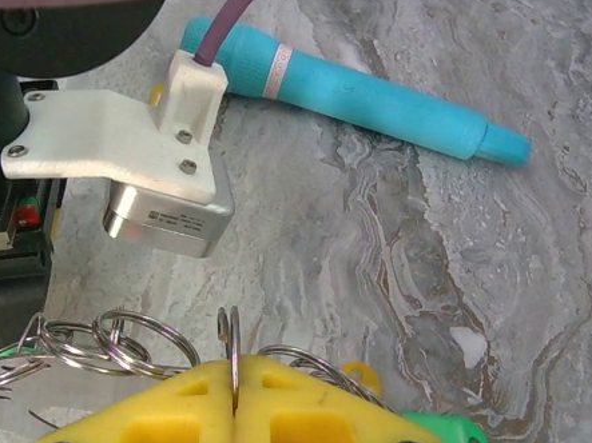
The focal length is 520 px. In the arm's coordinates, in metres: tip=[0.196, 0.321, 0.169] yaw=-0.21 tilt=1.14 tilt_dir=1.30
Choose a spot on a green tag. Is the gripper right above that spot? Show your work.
Green tag: at (465, 440)
Where the gripper would land: below the image
Gap right in the image ≈ 0.119 m
Gap up in the image ≈ 0.025 m
Image right, in the arm's axes = (cos(yaw), sin(yaw)) = (cos(-0.21), sin(-0.21)) = (0.978, -0.208)
Image up, in the arm's axes = (-sin(yaw), cos(yaw)) = (0.208, 0.978)
Move = gap right * image right + gap up * image up = 0.119 * (0.978, -0.208) + 0.025 * (0.208, 0.978) = (0.122, 0.000) m
Target = tip + move = (0.196, 0.321) + (0.122, 0.000) = (0.318, 0.321) m
Distance to move = sqrt(0.122^2 + 0.000^2) = 0.122 m
Lined up (within 0.02 m)? 0.122 >= 0.02, so no
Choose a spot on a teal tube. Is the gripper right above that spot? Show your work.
Teal tube: at (261, 67)
Where the gripper would land: below the image
Gap right in the image ≈ 0.034 m
Gap up in the image ≈ 0.236 m
Image right, in the arm's axes = (cos(yaw), sin(yaw)) = (cos(-0.21), sin(-0.21)) = (0.978, -0.208)
Image up, in the arm's axes = (-sin(yaw), cos(yaw)) = (0.208, 0.978)
Move = gap right * image right + gap up * image up = 0.034 * (0.978, -0.208) + 0.236 * (0.208, 0.978) = (0.082, 0.224) m
Target = tip + move = (0.196, 0.321) + (0.082, 0.224) = (0.278, 0.545) m
Distance to move = sqrt(0.082^2 + 0.224^2) = 0.239 m
Lined up (within 0.02 m)? 0.239 >= 0.02, so no
